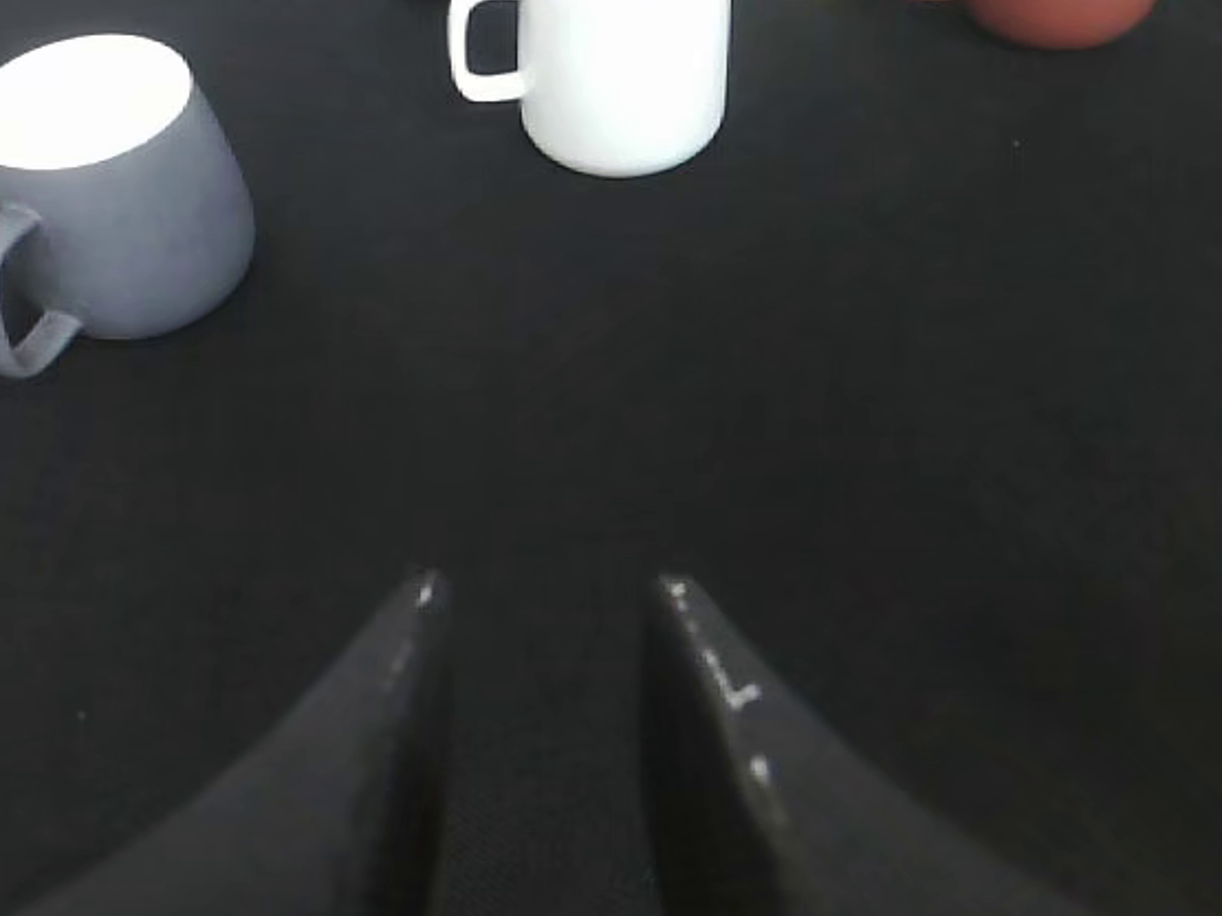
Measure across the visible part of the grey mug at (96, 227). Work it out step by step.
Actual size: about 10.8 cm
Edges: (39, 46), (132, 338)
Size in the image = sqrt((132 - 39)^2 + (338 - 46)^2) = 306 px
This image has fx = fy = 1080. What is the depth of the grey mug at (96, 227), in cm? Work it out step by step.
Distance = focal length * actual size / size in the image = 1080 * 10.8 / 306 = 38.1 cm
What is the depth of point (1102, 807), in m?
0.273
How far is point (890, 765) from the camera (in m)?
0.283
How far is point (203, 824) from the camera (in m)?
0.072
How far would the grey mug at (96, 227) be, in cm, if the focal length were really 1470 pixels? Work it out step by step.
Distance = focal length * actual size / size in the image = 1470 * 10.8 / 306 = 51.9 cm
